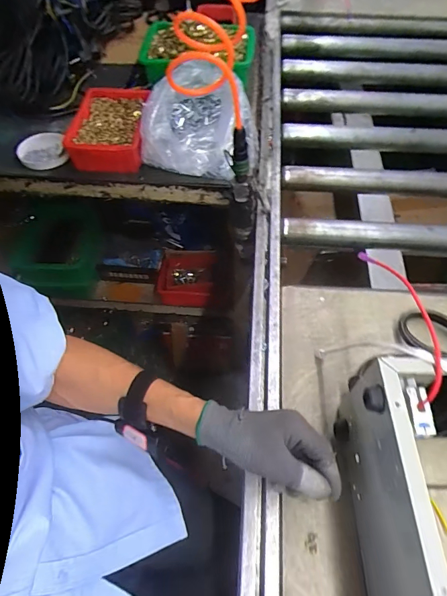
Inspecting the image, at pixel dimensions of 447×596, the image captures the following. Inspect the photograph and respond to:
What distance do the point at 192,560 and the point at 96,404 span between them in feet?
0.836

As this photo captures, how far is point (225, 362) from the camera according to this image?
47.67 inches

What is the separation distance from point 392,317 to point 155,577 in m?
0.472

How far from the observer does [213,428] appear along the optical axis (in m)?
0.402

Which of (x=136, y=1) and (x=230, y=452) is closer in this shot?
(x=230, y=452)

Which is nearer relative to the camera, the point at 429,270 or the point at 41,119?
the point at 41,119

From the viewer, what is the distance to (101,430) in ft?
1.729

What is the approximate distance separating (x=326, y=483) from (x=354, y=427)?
8.3cm

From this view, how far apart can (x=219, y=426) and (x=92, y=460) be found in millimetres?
211

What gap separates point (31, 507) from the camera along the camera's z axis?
0.386m

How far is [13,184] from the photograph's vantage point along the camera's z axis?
2.319 feet

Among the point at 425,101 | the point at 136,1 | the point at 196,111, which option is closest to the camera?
the point at 196,111

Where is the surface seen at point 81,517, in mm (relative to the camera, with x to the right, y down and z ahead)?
(-175, 271, 465)

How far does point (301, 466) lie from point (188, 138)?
0.615 m

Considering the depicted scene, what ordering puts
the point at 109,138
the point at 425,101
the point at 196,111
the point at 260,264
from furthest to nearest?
the point at 425,101, the point at 196,111, the point at 109,138, the point at 260,264

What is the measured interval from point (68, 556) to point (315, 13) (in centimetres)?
143.3

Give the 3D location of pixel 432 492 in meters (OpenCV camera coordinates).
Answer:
(0.238, 0.221, 0.430)

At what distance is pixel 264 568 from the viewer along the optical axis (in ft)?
1.283

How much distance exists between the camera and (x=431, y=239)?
2.184ft

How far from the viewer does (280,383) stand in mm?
500

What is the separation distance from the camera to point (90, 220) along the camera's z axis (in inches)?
43.40

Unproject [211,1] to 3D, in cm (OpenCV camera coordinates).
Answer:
(-3.1, -77.1, 98.2)

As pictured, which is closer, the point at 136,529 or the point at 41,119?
the point at 136,529
